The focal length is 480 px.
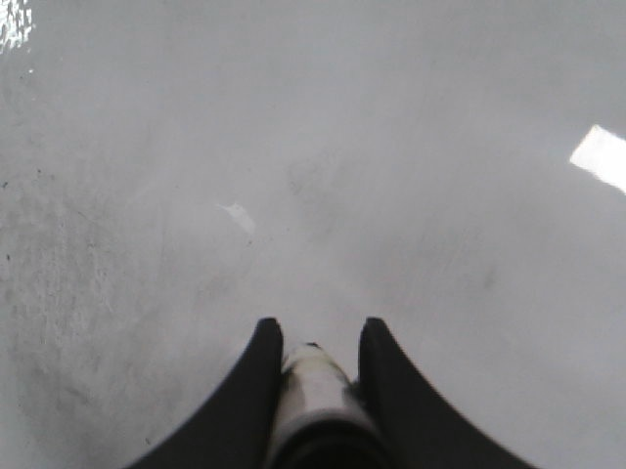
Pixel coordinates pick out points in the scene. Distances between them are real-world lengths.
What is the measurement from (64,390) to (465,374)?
16.9 centimetres

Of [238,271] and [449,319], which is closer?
[449,319]

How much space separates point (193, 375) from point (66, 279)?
81 millimetres

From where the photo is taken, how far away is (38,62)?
264 millimetres

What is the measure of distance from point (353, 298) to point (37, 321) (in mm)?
150

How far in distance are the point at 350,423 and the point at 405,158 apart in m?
0.132

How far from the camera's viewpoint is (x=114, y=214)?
0.225m

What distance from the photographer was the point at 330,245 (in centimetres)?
18.9

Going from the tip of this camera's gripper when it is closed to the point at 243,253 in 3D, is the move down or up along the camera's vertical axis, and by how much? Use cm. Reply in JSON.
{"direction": "up", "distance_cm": 2.0}

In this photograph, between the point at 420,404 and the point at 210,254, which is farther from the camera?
the point at 210,254

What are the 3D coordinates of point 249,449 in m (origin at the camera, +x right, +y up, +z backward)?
(-0.009, -0.031, -0.066)

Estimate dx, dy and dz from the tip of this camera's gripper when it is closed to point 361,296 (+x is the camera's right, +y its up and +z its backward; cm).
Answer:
(1.6, 0.4, -6.4)

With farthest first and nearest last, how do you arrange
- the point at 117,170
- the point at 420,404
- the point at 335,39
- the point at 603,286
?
1. the point at 117,170
2. the point at 335,39
3. the point at 603,286
4. the point at 420,404

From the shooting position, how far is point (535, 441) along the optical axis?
153mm

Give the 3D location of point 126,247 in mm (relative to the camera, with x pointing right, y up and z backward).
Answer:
(-86, -11, -218)

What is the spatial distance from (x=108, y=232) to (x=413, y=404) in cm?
18.7

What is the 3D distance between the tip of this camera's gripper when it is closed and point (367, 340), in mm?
20

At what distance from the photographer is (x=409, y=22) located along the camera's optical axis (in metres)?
0.201

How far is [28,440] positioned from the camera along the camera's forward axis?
21.0cm

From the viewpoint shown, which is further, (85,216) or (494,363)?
(85,216)

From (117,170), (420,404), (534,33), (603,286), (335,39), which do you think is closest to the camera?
(420,404)

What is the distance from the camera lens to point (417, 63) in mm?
195

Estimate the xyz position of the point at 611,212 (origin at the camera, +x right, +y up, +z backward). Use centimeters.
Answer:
(9.9, 0.4, -16.2)

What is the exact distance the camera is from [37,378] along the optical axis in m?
0.216

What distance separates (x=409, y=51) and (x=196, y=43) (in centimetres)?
10.4

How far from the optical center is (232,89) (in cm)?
22.1

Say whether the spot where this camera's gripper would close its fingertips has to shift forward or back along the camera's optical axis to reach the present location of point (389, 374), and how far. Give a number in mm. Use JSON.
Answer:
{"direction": "back", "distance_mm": 32}
